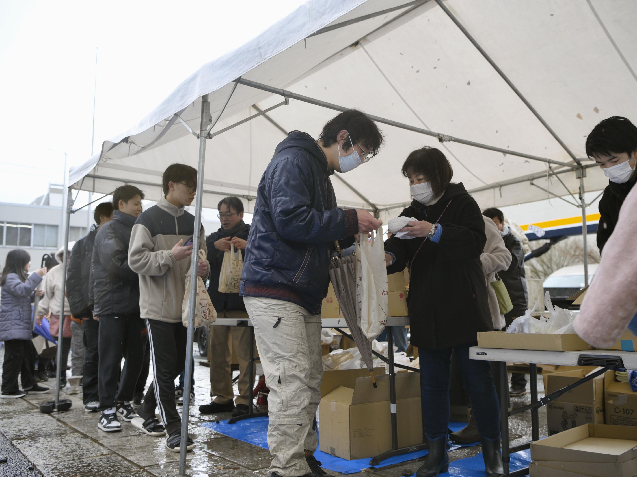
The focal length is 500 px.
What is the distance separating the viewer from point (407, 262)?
8.89 ft

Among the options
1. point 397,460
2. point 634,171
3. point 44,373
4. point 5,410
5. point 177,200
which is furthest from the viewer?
point 44,373

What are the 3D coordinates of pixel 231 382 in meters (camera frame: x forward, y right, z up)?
(4.24, -0.74, -1.23)

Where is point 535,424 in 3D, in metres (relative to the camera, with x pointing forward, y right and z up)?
(2.59, 1.15, -0.99)

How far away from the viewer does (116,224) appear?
3.66 m

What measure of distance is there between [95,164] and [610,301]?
12.6 feet

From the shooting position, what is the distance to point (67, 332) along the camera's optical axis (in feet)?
19.4

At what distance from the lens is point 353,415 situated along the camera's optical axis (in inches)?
108

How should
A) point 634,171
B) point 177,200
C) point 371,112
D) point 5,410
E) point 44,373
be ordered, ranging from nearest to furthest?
point 634,171 → point 177,200 → point 5,410 → point 371,112 → point 44,373

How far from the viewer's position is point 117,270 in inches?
138

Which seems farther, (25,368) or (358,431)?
(25,368)

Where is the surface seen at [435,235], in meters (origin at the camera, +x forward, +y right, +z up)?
(2.28, 0.54, 0.01)

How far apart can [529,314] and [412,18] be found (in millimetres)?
2320

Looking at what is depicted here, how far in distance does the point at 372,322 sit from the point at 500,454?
36.7 inches

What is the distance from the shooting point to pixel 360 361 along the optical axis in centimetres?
357

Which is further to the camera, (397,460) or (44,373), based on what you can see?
(44,373)

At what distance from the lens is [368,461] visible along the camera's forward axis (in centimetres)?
271

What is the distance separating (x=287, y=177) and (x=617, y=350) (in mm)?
1415

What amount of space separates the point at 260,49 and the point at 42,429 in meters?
3.08

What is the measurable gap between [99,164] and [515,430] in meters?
3.92

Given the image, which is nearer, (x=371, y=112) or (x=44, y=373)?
(x=371, y=112)

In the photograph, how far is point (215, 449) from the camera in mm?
2994

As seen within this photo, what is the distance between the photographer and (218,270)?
173 inches
